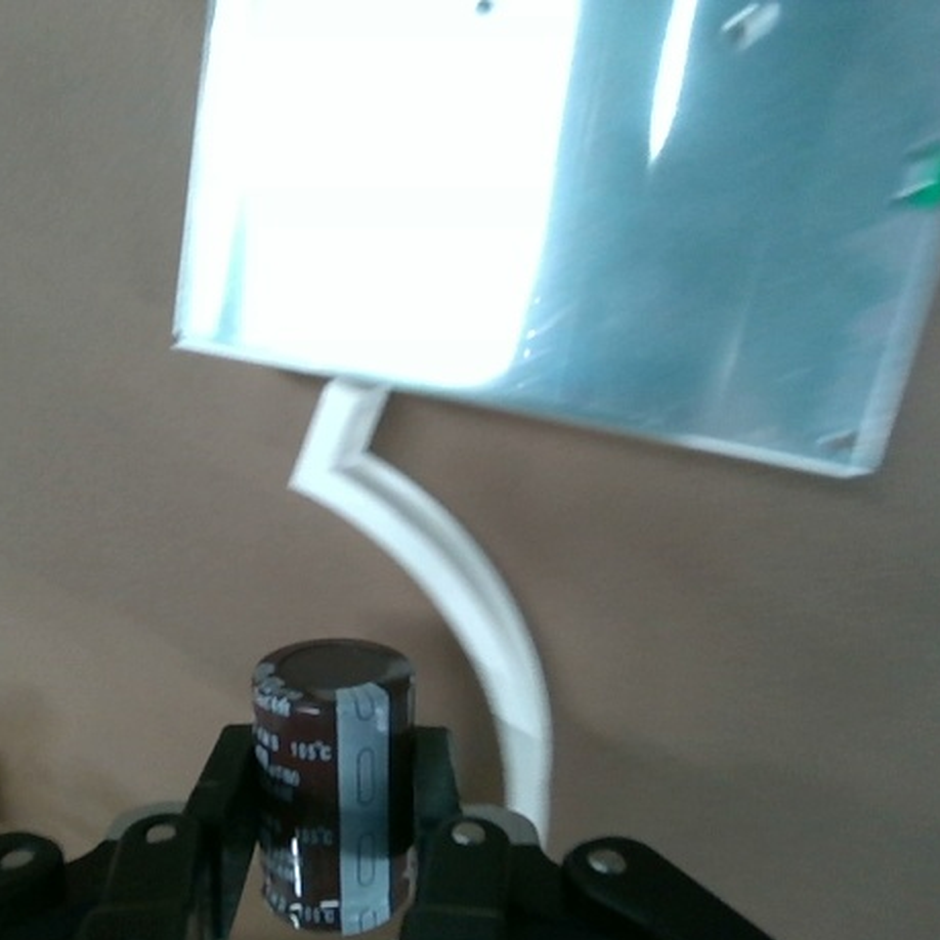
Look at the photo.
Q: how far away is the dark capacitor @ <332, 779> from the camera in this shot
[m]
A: Approximately 0.138 meters
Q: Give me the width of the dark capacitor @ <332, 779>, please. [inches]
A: Approximately 1.0 inches
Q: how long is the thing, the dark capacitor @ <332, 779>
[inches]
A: Approximately 2.1 inches
